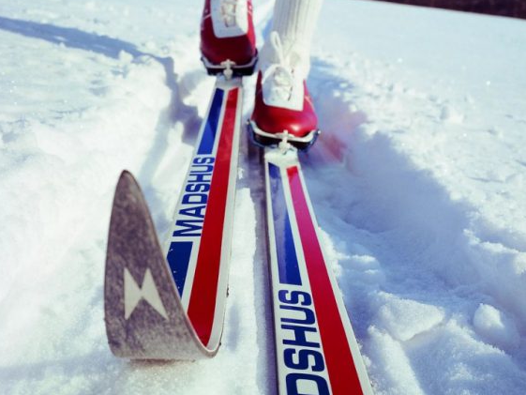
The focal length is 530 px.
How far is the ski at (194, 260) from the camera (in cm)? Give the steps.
Edges: (217, 77), (196, 358)
Real size ≈ 17.4 cm
Apparent size = sqrt((217 - 196)^2 + (358 - 77)^2) = 282 px
Depth = focal length * real size / apparent size = 530 * 17.4 / 282 = 32.7 cm
